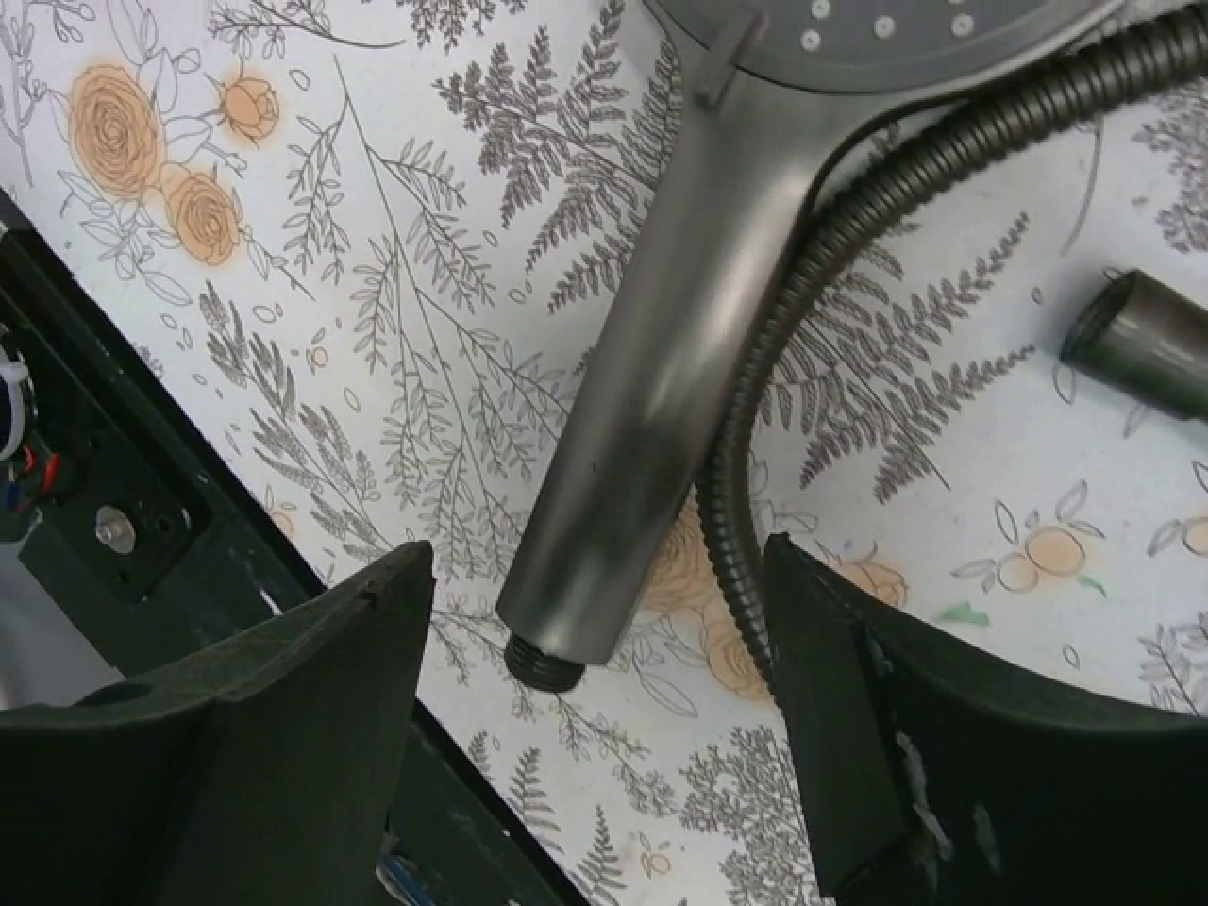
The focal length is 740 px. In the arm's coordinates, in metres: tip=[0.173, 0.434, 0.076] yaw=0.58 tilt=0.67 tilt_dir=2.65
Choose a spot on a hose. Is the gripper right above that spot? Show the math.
Hose: pixel (1159, 55)
Spot straight below the gripper: (621, 532)
Offset right in the picture: about 0.091 m
Offset up in the picture: about 0.093 m
Picture right, in the arm's axes = (cos(yaw), sin(yaw)) = (cos(0.58), sin(0.58)) = (0.836, 0.548)
Picture up, in the arm's axes = (-sin(yaw), cos(yaw)) = (-0.548, 0.836)
Move = offset right * picture right + offset up * picture up = 0.091 * (0.836, 0.548) + 0.093 * (-0.548, 0.836) = (0.025, 0.128) m
New position = tip + move = (0.173, 0.434) + (0.025, 0.128) = (0.198, 0.562) m
Distance to move = sqrt(0.025^2 + 0.128^2) = 0.130 m
Lined up (within 0.02 m)? 0.130 >= 0.02, so no
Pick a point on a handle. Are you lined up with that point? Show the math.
Handle: pixel (757, 142)
Spot straight below the gripper: (621, 532)
Offset right in the picture: about 0.022 m
Offset up in the picture: about 0.080 m
Picture right, in the arm's axes = (cos(yaw), sin(yaw)) = (cos(0.58), sin(0.58)) = (0.836, 0.548)
Picture up, in the arm's axes = (-sin(yaw), cos(yaw)) = (-0.548, 0.836)
Move = offset right * picture right + offset up * picture up = 0.022 * (0.836, 0.548) + 0.080 * (-0.548, 0.836) = (-0.025, 0.079) m
New position = tip + move = (0.173, 0.434) + (-0.025, 0.079) = (0.148, 0.513) m
Distance to move = sqrt((-0.025)^2 + 0.079^2) = 0.083 m
Lined up (within 0.02 m)? 0.083 >= 0.02, so no
